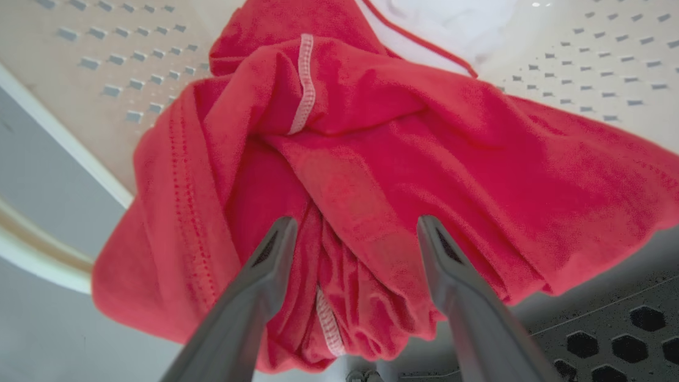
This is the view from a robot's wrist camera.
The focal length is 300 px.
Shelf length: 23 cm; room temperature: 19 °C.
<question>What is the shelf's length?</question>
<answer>23 cm</answer>
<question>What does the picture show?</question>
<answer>A gripper's two dark fingers are reaching toward a crumpled piece of red fabric draped over a white perforated basket.</answer>
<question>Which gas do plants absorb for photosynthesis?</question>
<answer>Carbon dioxide</answer>
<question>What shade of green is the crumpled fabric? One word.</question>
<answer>Red</answer>
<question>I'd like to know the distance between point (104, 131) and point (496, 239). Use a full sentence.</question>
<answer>The 3D distance between point (104, 131) and point (496, 239) comes to 166 millimetres.</answer>
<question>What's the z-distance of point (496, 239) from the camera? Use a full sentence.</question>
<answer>Measured from the camera, point (496, 239) is 110 millimetres away.</answer>
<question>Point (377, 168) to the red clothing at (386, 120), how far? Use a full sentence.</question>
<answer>Point (377, 168) and the red clothing at (386, 120) are 26 millimetres apart.</answer>
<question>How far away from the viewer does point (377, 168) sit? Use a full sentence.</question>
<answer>The distance from the camera to point (377, 168) is 139 millimetres.</answer>
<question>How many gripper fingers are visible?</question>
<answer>Two fingers</answer>
